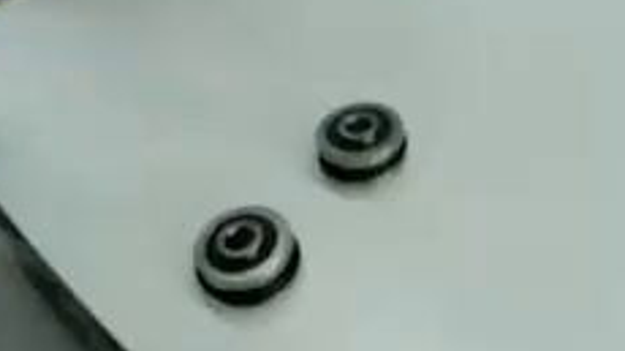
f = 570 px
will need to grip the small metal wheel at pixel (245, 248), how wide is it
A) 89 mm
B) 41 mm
B
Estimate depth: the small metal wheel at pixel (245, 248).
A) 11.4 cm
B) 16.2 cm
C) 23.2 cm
C
